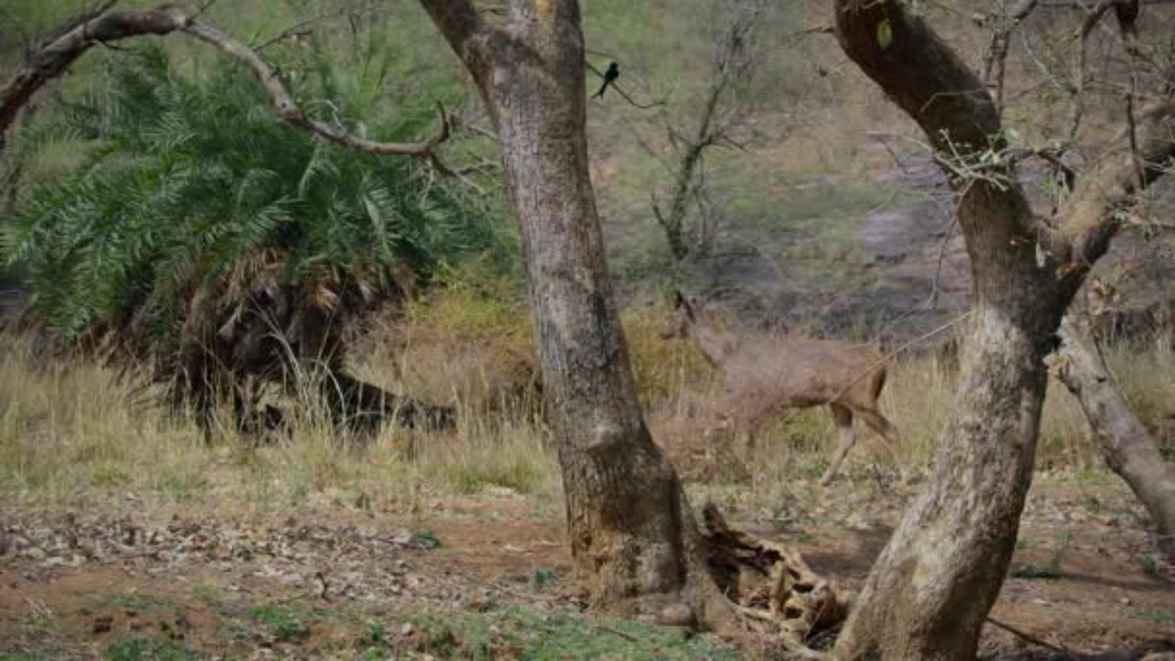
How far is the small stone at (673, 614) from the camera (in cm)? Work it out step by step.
Edges: (657, 615), (694, 616)
Actual size ~ 15.1 cm
Size in pixels = sqrt((694 - 657)**2 + (616 - 615)**2) = 37 px
Focal length ~ 3250 px
Distance from the camera = focal length * actual size / size in pixels = 3250 * 15.1 / 37 = 1326.4 cm
